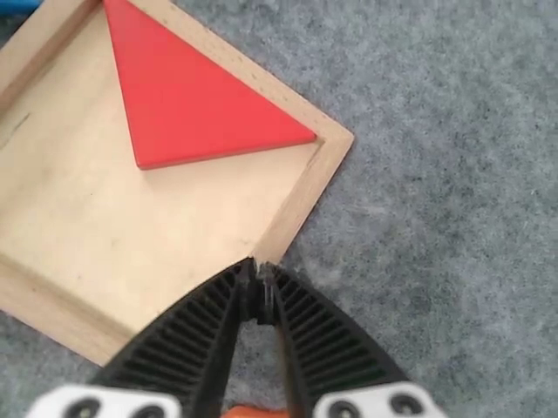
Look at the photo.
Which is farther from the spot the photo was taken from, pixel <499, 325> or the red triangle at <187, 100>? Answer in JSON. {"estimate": "pixel <499, 325>"}
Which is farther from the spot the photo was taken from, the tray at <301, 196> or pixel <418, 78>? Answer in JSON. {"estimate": "pixel <418, 78>"}
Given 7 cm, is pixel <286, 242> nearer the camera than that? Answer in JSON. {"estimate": false}
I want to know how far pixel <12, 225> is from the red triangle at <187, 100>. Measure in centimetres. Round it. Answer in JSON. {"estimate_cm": 8}
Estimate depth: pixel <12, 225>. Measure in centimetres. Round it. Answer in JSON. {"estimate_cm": 14}
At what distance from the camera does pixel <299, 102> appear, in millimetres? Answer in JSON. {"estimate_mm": 158}
